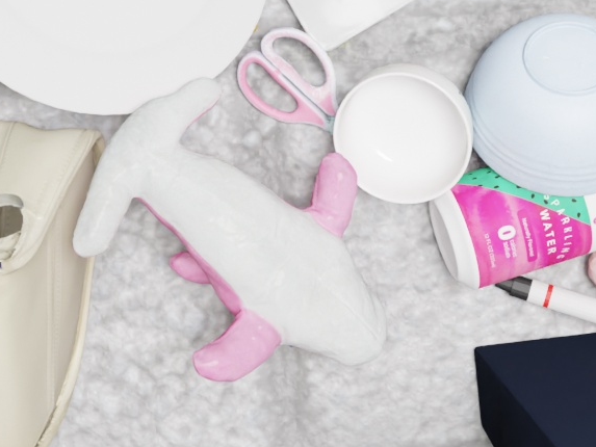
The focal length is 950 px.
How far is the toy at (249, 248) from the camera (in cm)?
70.3
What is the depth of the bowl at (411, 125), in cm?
72.3
